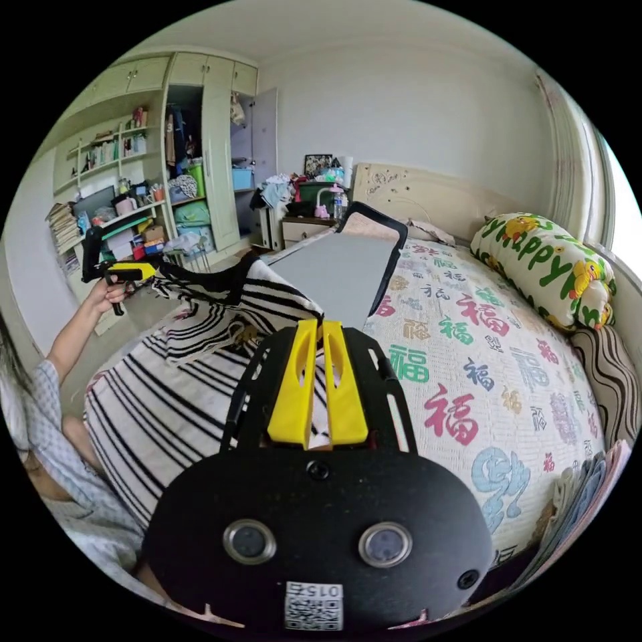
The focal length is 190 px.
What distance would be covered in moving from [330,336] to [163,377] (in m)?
0.378

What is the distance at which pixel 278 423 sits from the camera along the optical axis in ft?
0.204

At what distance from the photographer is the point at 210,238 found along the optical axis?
1.885 meters

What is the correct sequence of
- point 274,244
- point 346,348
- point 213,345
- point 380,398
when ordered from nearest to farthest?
point 380,398 < point 346,348 < point 213,345 < point 274,244

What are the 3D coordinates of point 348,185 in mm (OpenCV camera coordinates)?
(261, -1404, 1585)

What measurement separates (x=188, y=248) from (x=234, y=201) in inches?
52.02

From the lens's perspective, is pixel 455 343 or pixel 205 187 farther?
pixel 205 187

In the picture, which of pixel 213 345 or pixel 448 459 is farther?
pixel 213 345

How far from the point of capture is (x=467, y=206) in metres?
1.229

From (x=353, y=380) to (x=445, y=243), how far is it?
5.357 feet

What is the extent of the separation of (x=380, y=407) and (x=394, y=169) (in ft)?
6.946

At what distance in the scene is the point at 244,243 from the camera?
235.0cm

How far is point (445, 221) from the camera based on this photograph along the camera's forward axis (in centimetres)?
139.3

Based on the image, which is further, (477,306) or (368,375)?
(477,306)

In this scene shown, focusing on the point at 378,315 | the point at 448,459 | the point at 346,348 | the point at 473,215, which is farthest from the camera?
the point at 473,215

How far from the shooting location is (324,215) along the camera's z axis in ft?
5.236

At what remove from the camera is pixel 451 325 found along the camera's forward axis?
0.464m

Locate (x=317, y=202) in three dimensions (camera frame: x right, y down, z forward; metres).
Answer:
(-0.046, -1.147, 1.556)

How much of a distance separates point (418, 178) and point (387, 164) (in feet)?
1.120

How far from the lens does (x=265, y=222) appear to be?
71.89 inches

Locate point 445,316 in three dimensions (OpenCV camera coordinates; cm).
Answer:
(36.8, -2.7, 49.5)

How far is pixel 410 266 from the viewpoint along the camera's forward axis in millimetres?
818

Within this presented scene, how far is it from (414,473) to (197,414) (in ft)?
1.063
